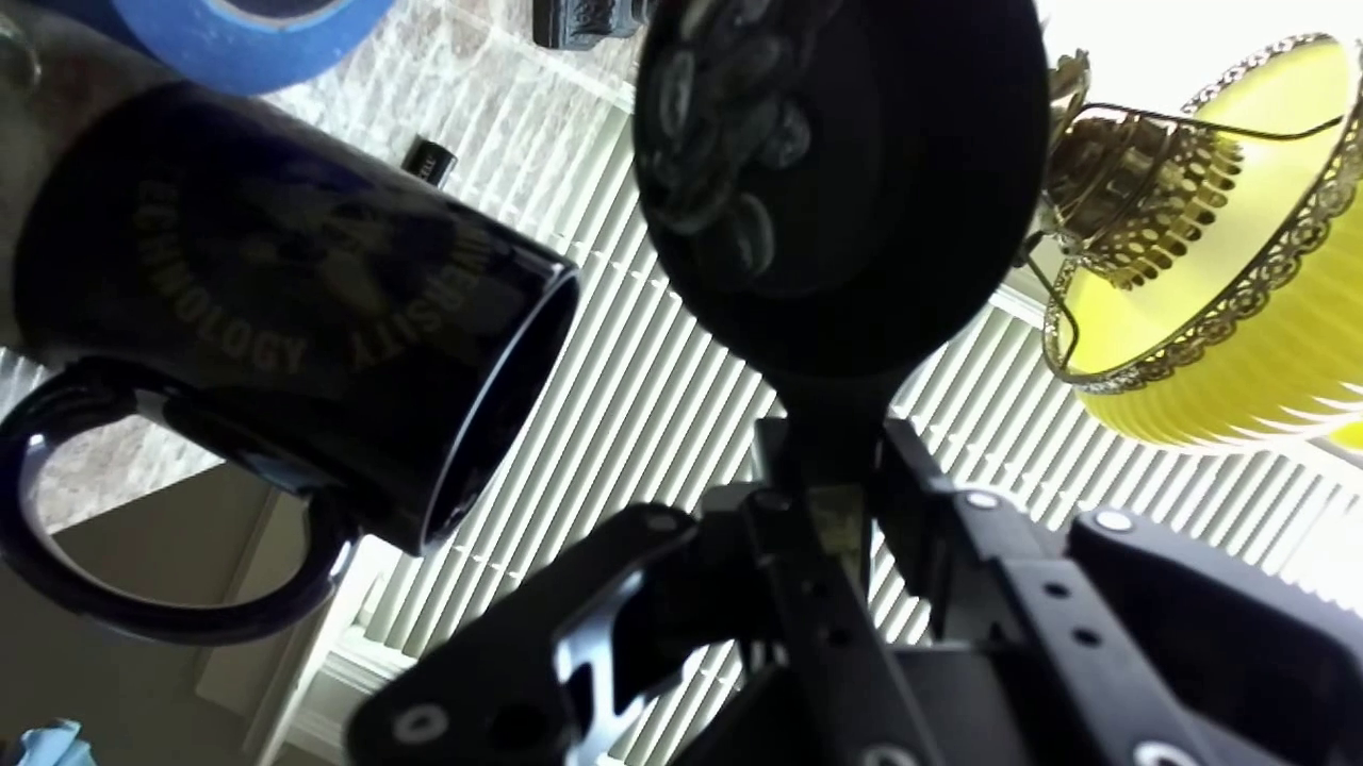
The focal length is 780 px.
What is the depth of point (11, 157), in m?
0.14
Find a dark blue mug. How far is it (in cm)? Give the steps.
Location: (272, 301)
Edge pixels: (120, 630), (359, 153)
Size in pixels = sqrt((359 - 120)^2 + (630 - 153)^2) = 534 px
True size ≈ 10.9 cm
Distance from the camera = focal length * true size / size in pixels = 780 * 10.9 / 534 = 15.9 cm
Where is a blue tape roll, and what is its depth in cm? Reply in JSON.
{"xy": [248, 46], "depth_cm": 15.0}
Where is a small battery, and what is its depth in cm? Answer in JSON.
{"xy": [432, 155], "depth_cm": 30.1}
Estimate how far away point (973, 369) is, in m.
0.68
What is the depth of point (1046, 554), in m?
0.11
